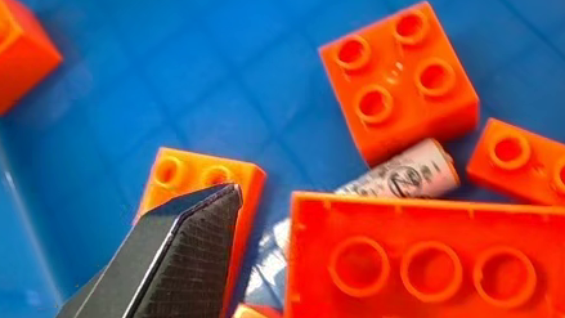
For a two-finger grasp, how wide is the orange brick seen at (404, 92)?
I'd say 3.3 centimetres.
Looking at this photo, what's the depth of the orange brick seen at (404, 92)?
Maybe 13.4 centimetres.
